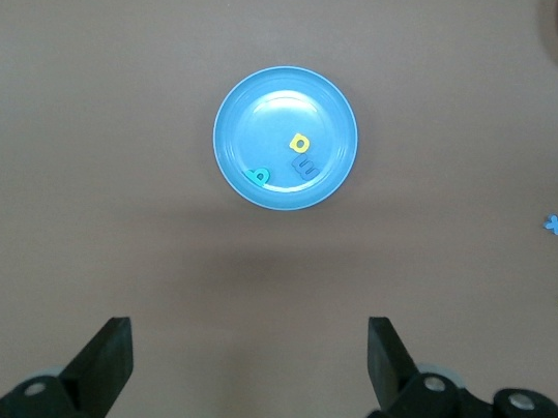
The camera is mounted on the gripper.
Question: Camera-to-blue plate range?
Options: 113.4 cm | 56.3 cm | 39.7 cm | 79.9 cm
Answer: 56.3 cm

Question: the blue plate how wide
Options: 19.9 cm | 51.2 cm | 31.9 cm
Answer: 19.9 cm

